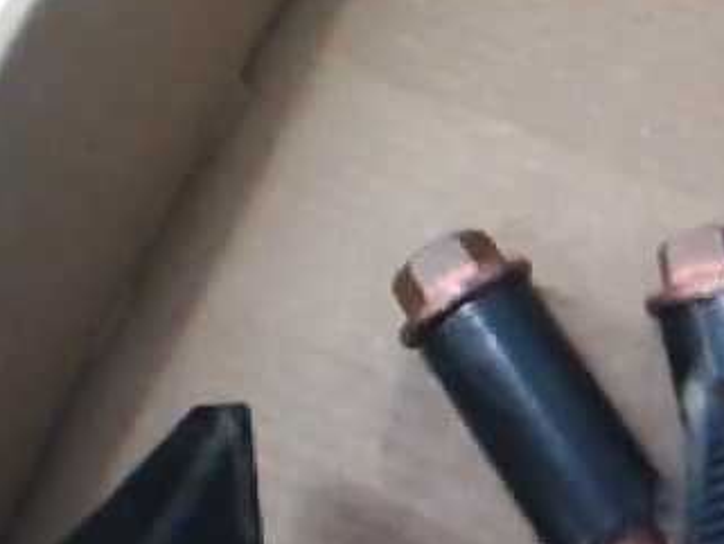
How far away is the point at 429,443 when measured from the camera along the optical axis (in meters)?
0.148

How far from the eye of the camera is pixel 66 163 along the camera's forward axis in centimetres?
13.8

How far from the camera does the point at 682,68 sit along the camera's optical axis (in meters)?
0.153

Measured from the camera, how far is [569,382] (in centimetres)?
13.4

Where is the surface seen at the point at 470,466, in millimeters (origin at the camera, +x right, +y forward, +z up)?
(14, 147, -25)

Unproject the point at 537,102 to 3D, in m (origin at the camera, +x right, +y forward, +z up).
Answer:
(0.025, 0.156, 0.024)

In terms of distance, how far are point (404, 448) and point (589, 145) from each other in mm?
49

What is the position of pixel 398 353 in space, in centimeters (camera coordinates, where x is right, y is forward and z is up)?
(0.5, 15.2, -1.1)

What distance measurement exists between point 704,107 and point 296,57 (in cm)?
6.0

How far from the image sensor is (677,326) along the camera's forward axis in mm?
134

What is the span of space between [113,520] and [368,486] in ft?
0.202

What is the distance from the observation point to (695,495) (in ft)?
0.319

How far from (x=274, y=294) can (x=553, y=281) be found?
39 mm

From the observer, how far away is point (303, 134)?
0.534ft

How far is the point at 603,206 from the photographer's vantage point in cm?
15.1

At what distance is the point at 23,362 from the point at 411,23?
0.071 m

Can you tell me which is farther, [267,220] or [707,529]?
[267,220]

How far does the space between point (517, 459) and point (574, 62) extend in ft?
0.192

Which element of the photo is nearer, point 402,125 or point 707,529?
point 707,529

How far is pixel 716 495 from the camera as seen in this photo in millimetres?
101
